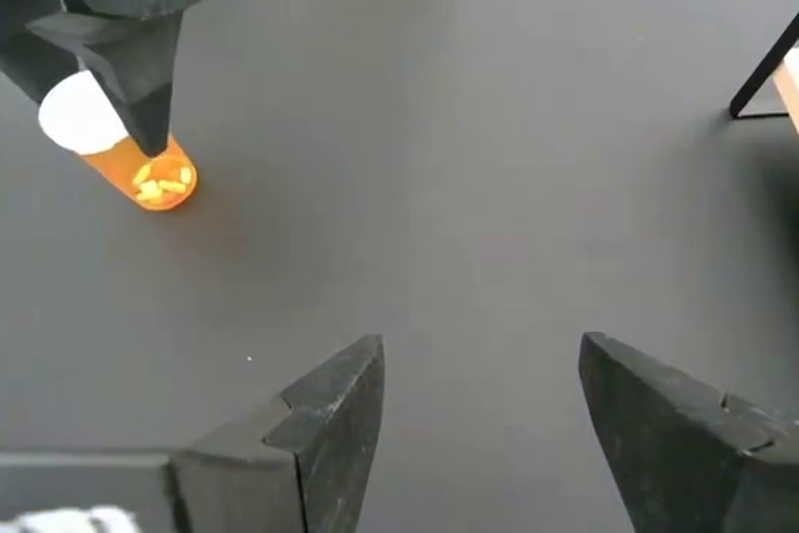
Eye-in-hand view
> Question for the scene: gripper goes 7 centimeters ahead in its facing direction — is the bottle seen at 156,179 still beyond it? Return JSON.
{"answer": true}
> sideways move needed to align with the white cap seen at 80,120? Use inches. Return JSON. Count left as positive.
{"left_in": 7.0}
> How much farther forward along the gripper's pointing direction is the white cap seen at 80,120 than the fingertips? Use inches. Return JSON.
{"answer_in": 5.3}
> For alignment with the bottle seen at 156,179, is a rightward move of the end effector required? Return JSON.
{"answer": false}
